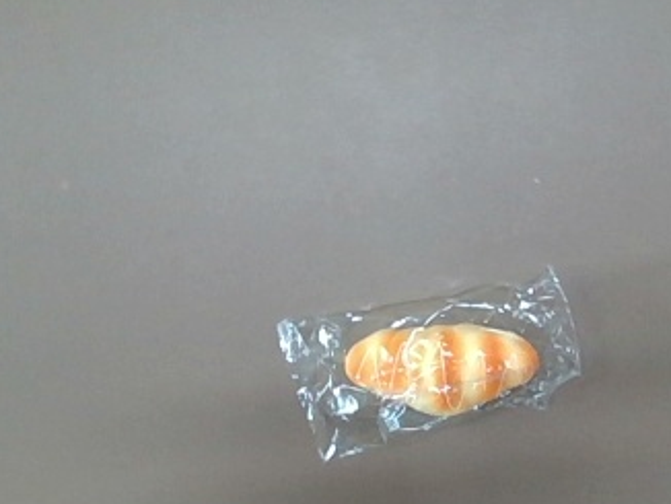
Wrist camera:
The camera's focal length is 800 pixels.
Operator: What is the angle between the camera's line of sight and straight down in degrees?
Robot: 6°
